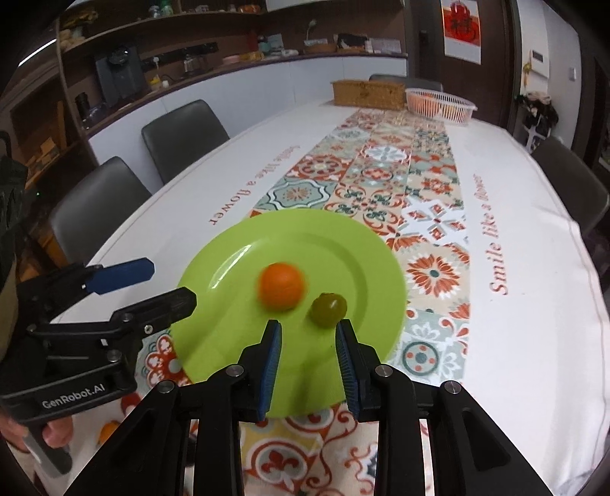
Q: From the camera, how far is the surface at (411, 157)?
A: approximately 15.3 in
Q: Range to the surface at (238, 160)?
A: approximately 18.4 in
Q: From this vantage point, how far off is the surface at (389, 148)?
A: approximately 16.4 in
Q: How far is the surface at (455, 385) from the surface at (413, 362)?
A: approximately 4.4 in
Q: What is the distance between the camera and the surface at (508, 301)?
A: approximately 7.0 in
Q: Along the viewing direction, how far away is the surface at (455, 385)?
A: approximately 2.5 in
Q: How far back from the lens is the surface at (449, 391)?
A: approximately 2.4 in
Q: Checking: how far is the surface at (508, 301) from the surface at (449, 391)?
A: approximately 7.9 in
